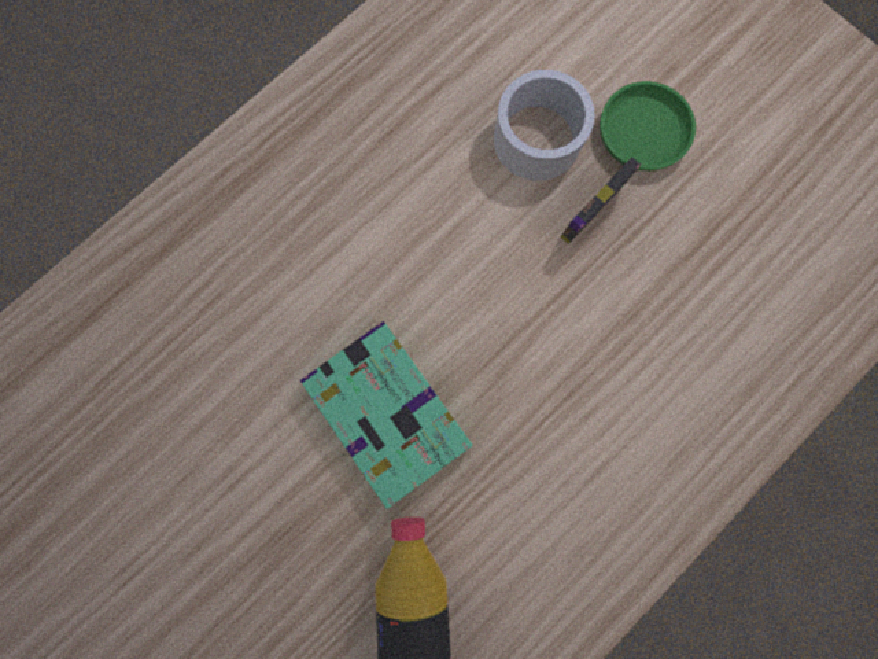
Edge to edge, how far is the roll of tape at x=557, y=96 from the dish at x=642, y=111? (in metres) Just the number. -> 0.016
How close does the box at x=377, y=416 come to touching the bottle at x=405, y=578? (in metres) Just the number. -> 0.011
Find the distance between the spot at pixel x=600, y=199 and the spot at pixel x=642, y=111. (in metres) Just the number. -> 0.140
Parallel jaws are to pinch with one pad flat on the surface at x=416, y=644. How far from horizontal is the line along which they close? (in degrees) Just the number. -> 81
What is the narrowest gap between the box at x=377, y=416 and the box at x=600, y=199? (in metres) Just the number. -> 0.197
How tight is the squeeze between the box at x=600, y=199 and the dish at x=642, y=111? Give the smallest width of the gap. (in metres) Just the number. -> 0.011
